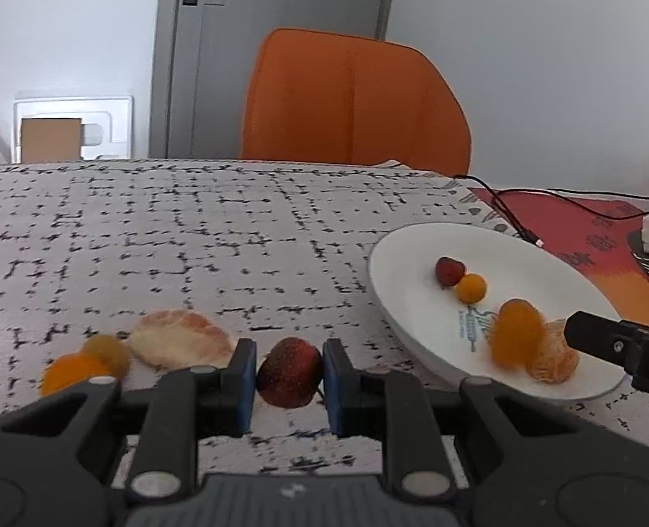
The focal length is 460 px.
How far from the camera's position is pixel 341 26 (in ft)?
5.29

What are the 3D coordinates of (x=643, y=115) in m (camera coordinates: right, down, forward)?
(0.660, -0.289, 0.739)

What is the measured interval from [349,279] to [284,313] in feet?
0.23

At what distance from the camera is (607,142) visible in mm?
840

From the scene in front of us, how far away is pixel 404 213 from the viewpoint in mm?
479

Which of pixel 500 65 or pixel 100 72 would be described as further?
pixel 100 72

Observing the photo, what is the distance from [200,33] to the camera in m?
1.45

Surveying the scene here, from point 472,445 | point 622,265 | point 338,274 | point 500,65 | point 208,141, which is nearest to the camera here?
point 472,445

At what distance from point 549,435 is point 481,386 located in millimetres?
21

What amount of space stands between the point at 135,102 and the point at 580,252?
153.2cm

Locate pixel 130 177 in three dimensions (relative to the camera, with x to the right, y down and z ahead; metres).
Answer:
(-0.203, -0.090, 0.449)

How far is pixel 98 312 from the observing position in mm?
262

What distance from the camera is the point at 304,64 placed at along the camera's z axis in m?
0.75

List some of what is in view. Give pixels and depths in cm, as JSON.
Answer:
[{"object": "dark red strawberry", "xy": [289, 370], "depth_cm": 13.2}, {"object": "white plate", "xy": [396, 261], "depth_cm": 33.9}, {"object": "peeled segment", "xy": [179, 338], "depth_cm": 24.7}, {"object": "orange chair", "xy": [356, 106], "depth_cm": 83.9}, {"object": "brown fruit", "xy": [105, 352], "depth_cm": 21.7}]

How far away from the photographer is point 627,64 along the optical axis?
75.1 cm

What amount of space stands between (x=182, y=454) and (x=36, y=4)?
5.715 ft

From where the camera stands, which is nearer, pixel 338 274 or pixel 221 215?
pixel 338 274

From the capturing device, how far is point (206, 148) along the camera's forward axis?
1698 mm
